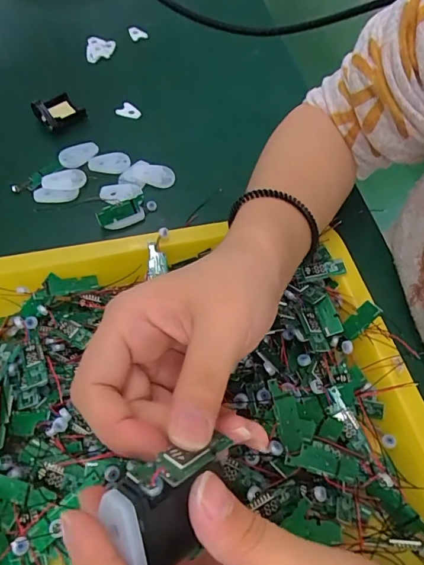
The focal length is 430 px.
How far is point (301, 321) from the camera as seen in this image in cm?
27.9

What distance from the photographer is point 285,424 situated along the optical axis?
0.236m

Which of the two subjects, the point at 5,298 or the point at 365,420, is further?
the point at 5,298

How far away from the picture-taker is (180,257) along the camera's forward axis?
0.312 meters

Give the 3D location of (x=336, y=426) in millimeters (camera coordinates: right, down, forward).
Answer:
(71, 82, 247)

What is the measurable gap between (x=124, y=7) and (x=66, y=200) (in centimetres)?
34.1

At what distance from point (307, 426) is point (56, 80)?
1.424 feet

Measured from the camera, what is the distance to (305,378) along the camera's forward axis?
0.260 meters

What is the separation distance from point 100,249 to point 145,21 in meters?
0.348

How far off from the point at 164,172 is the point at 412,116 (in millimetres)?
201

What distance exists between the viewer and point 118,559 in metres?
0.125

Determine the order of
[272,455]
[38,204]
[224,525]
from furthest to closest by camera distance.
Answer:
[38,204] → [272,455] → [224,525]

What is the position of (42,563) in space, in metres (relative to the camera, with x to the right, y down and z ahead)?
(-0.086, 0.142, 0.220)

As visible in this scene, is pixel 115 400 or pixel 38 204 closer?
pixel 115 400

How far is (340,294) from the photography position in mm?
299

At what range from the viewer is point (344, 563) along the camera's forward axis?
0.455 feet

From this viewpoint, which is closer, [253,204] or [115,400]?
[115,400]

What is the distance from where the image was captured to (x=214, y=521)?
13.4 centimetres

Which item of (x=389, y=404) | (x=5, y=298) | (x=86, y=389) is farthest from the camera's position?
(x=5, y=298)

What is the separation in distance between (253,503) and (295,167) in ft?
0.716

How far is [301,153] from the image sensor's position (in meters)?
0.314

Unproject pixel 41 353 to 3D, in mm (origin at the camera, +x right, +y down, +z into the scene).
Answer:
(-105, 44, 268)

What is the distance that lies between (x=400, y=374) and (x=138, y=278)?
180mm
